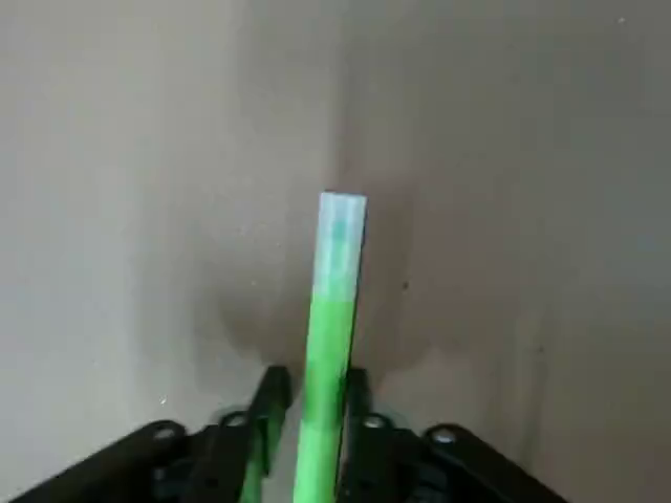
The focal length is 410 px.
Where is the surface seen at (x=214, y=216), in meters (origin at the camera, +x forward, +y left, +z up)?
(0.139, 0.042, 0.014)

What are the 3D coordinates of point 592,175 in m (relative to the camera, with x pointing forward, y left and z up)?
(0.133, -0.084, 0.027)

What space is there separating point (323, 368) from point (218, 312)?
0.043 m

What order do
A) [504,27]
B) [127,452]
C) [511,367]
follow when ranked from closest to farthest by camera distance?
1. [127,452]
2. [504,27]
3. [511,367]

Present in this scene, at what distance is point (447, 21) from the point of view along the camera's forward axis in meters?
0.125

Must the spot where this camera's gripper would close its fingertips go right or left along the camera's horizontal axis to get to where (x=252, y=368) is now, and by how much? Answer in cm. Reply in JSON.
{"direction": "left", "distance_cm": 2.3}

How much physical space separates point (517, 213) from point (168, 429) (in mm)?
124

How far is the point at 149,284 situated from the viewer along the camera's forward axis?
0.145 metres

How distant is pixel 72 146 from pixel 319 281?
9.5 cm

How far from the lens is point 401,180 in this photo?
0.135 metres

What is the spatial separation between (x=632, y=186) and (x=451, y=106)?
0.066m

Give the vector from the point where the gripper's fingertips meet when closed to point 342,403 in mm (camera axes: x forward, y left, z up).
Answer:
(-14, -10, -1)

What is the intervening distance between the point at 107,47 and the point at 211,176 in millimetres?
51

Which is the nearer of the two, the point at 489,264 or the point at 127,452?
the point at 127,452

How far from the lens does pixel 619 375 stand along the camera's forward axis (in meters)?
0.147

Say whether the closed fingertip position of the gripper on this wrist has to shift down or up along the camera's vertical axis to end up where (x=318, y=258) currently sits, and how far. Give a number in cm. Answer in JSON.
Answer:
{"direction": "up", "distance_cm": 5.0}

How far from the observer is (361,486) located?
0.077 m

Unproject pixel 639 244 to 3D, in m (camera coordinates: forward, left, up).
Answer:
(0.137, -0.103, 0.004)

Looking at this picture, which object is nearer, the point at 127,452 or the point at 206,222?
the point at 127,452

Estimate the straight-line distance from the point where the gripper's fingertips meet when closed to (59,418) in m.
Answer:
0.101

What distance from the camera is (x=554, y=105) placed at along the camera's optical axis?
12.9 centimetres

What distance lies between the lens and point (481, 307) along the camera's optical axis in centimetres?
14.3

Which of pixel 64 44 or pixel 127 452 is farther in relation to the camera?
pixel 64 44

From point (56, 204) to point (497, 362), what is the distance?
16.6 cm

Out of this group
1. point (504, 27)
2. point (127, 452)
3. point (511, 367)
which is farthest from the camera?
point (511, 367)

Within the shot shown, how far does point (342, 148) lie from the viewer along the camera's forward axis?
5.25 inches

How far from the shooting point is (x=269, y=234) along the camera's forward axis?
140 millimetres
